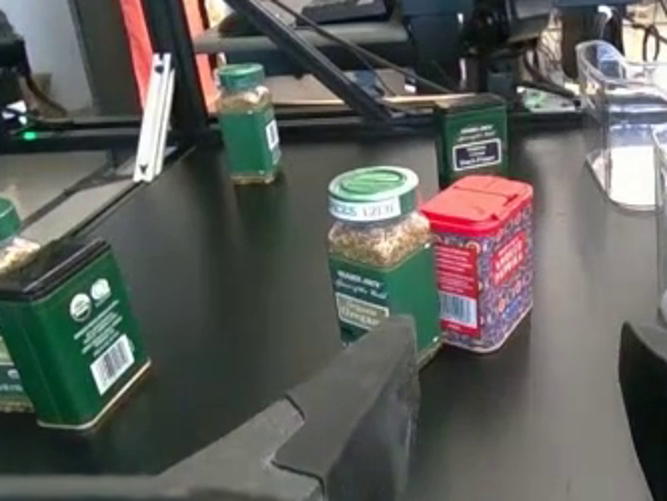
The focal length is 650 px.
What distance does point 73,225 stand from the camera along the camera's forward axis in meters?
0.649

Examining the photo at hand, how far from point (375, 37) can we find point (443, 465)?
96.6cm

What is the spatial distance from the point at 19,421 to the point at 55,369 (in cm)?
5.8

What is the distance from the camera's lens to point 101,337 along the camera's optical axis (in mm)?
377

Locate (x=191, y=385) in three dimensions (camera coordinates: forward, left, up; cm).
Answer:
(39.6, 7.9, -7.8)

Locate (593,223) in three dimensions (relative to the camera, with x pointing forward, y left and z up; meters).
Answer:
(0.509, -0.216, 0.022)

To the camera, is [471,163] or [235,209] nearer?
[471,163]

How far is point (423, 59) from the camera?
1133 mm

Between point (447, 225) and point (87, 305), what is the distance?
0.193 metres

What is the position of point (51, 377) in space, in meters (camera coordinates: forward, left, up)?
(0.360, 0.139, -0.064)

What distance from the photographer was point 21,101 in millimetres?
902

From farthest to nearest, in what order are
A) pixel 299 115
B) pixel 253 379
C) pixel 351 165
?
pixel 299 115 → pixel 351 165 → pixel 253 379

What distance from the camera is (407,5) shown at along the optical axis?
1.097m

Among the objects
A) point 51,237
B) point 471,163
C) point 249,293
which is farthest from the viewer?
point 51,237

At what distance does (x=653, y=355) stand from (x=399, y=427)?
3.6cm

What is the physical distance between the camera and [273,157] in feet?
2.280

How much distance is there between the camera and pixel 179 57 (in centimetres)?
79.5

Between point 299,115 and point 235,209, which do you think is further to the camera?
point 299,115

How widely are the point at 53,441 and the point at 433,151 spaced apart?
483 millimetres

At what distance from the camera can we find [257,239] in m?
0.570

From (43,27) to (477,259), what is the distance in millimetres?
3675

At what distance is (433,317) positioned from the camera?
1.200 ft

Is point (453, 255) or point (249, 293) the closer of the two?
point (453, 255)
